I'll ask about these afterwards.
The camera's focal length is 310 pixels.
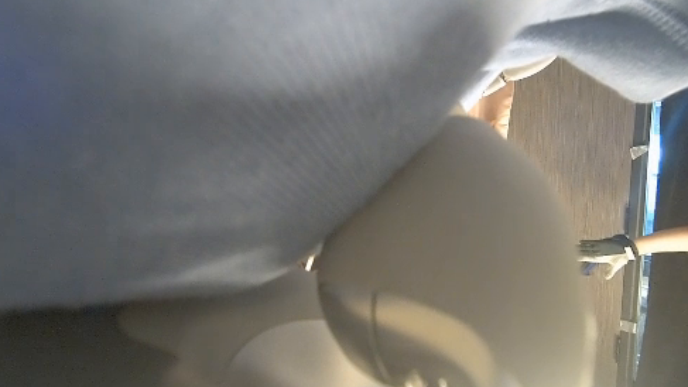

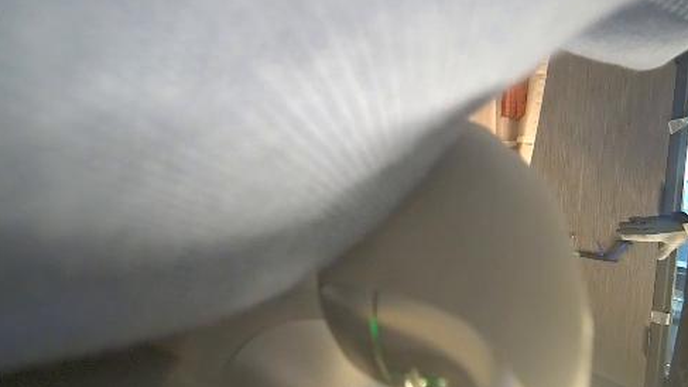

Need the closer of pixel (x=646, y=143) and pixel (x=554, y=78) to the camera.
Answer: pixel (x=646, y=143)
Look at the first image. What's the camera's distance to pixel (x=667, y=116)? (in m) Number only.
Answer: 1.65
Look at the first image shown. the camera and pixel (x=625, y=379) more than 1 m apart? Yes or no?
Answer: yes
